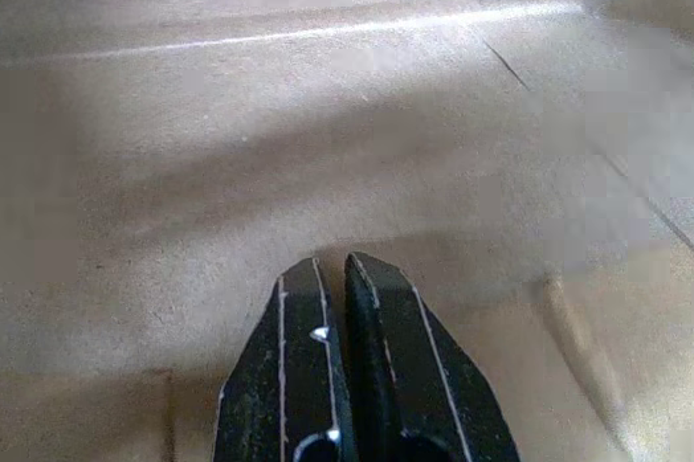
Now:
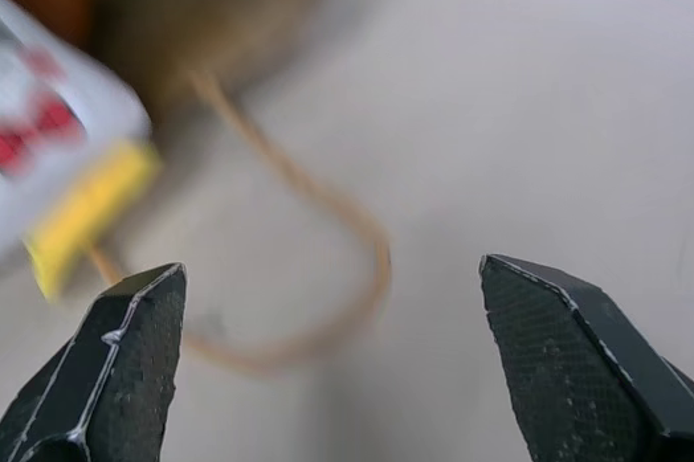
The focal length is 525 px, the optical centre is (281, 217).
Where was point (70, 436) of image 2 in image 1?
on the gripper
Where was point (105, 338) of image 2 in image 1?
on the gripper
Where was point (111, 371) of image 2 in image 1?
on the gripper
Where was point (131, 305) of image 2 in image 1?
on the gripper
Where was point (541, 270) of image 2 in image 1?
on the gripper
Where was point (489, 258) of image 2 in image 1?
on the gripper
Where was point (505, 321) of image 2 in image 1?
on the gripper
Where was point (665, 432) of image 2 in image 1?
on the gripper
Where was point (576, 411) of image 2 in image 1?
on the gripper
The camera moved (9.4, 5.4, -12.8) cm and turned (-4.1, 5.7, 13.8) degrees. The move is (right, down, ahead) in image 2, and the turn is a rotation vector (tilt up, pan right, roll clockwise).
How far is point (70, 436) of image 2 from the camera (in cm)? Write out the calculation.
Match in image 1: it moves with the camera, so can't triangulate
Depth by eye ≈ 5.7 cm
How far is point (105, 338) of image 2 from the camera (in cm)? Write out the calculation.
Match in image 1: it moves with the camera, so can't triangulate
Depth by eye ≈ 6.9 cm
